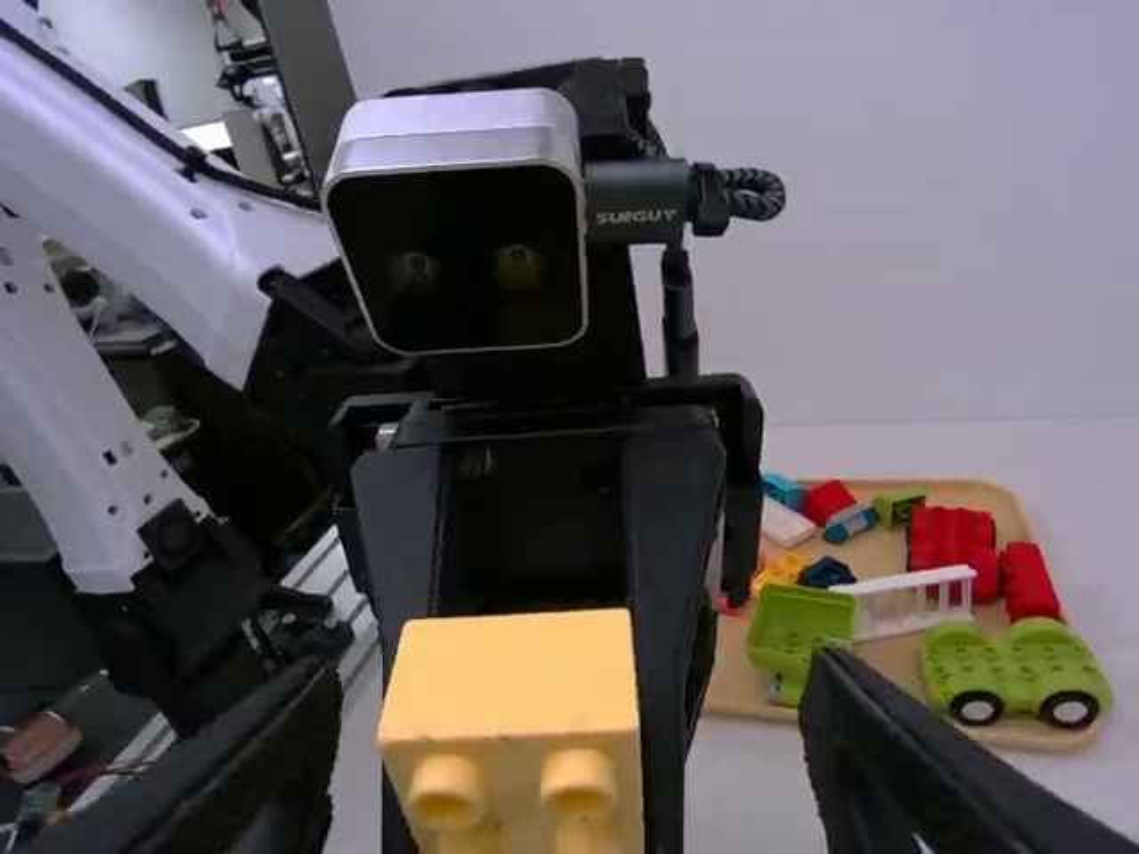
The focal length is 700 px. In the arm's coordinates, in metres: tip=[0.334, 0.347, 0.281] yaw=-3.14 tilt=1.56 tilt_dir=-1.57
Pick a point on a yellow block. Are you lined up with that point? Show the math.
Yellow block: at (508, 721)
Where the gripper would land if it went straight down: (576, 691)
Gap right in the image ≈ -0.007 m
Gap up in the image ≈ -0.011 m
Image right, in the arm's axes = (cos(yaw), sin(yaw)) = (cos(-3.14), sin(-3.14)) = (-1.000, -0.002)
Image up, in the arm's axes = (-sin(yaw), cos(yaw)) = (0.002, -1.000)
Move = gap right × image right + gap up × image up = -0.007 × (-1.000, -0.002) + (-0.011) × (0.002, -1.000) = (0.007, 0.011) m
New position = tip + move = (0.334, 0.347) + (0.007, 0.011) = (0.341, 0.358) m
Length of the move = √(0.007² + 0.011²) = 0.013 m
Lined up (within 0.02 m)? 0.013 < 0.02, so yes
